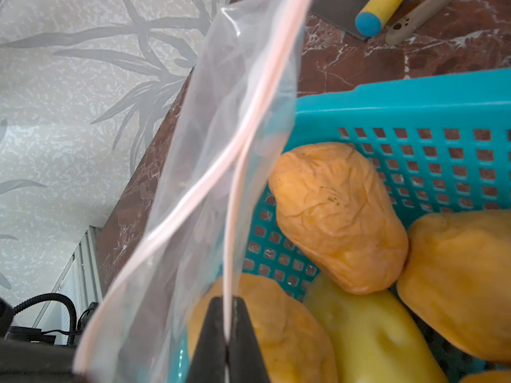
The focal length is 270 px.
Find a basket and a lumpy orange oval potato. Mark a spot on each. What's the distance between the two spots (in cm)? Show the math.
Basket: pixel (494, 139), depth ≈ 11.7 cm
Lumpy orange oval potato: pixel (337, 219), depth ≈ 14.3 cm
Offset across the image ≈ 6.9 cm
Depth offset = 14.3 − 11.7 = 2.6 cm
Distance = √(offset across the image² + depth offset²) = √(6.9² + 2.6²) = 7.4 cm
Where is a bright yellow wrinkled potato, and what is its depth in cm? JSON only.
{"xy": [294, 342], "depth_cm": 12.4}
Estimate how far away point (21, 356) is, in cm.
8.7
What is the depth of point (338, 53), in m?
0.32
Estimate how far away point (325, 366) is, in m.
0.13
